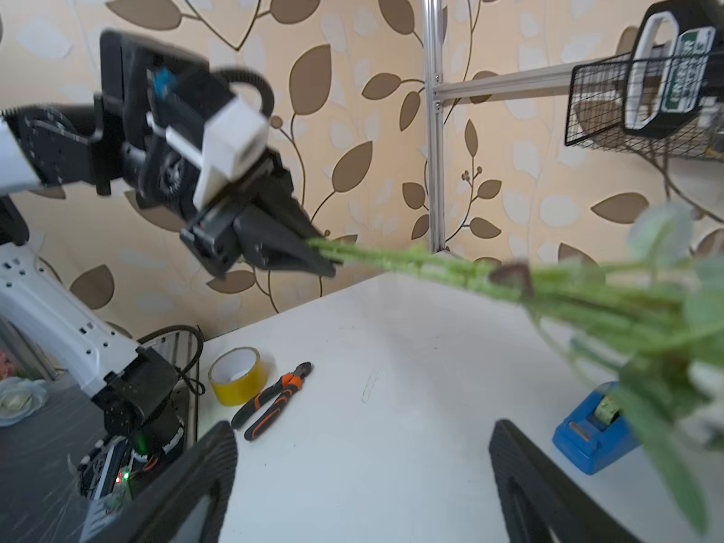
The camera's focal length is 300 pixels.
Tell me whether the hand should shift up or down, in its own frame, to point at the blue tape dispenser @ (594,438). In the gripper's frame, the vertical direction toward the blue tape dispenser @ (594,438) is down.
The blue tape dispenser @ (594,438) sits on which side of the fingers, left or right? Horizontally, the blue tape dispenser @ (594,438) is offset from the gripper to the right.
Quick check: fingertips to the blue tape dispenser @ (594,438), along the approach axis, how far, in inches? Along the tool axis, the blue tape dispenser @ (594,438) sits beyond the tool tip by 7.1 inches.
